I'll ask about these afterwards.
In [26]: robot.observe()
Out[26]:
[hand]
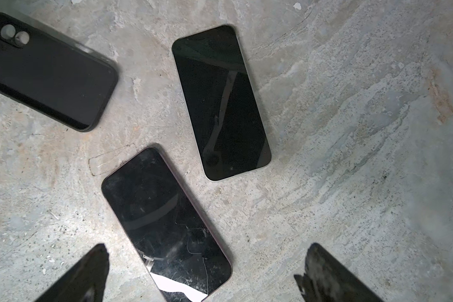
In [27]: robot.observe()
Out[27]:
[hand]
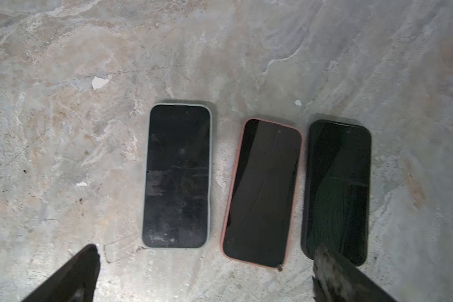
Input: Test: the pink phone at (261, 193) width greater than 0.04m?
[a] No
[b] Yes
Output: b
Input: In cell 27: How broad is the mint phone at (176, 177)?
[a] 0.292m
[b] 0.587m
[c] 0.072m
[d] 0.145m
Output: c
